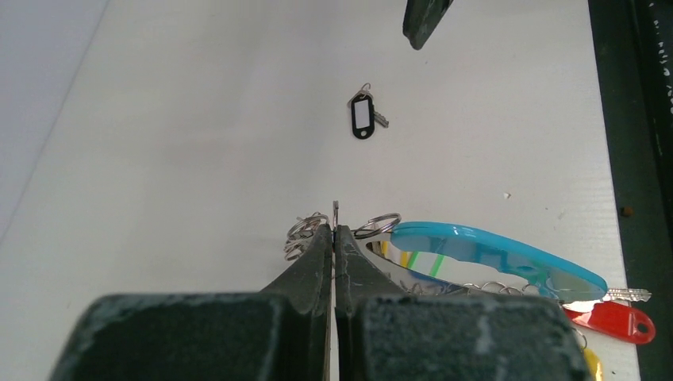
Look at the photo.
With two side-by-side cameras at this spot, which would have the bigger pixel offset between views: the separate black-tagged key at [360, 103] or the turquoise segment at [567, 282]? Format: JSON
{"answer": "the turquoise segment"}

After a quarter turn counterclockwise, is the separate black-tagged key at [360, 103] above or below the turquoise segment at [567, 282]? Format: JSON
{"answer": "below"}

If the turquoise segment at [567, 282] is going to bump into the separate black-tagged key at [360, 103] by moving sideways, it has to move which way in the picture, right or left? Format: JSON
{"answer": "left"}

